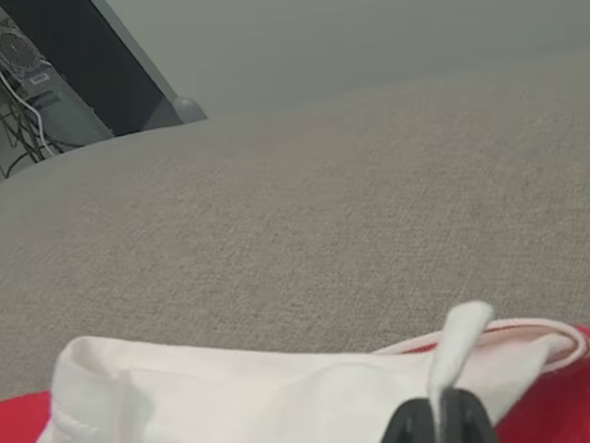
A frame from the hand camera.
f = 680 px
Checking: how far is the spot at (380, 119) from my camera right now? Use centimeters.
39.1 centimeters.
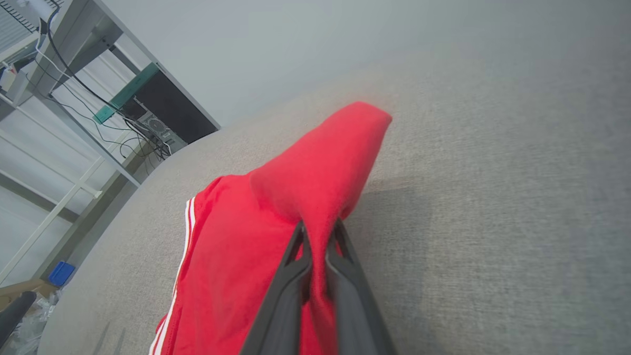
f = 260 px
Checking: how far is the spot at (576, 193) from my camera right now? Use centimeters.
12.7 centimeters.
